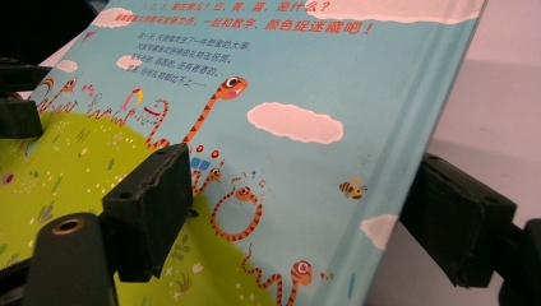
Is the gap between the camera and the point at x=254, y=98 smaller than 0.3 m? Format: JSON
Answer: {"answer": true}
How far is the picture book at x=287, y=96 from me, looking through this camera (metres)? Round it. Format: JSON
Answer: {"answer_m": 0.10}
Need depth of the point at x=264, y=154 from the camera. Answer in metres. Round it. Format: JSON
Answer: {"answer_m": 0.09}
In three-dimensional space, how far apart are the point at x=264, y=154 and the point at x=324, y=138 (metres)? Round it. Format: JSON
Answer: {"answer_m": 0.02}
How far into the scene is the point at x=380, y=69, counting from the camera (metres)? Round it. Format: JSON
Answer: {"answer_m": 0.09}
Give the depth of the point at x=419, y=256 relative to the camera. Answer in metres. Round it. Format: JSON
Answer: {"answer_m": 0.13}
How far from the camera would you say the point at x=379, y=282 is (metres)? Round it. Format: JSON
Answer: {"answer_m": 0.13}
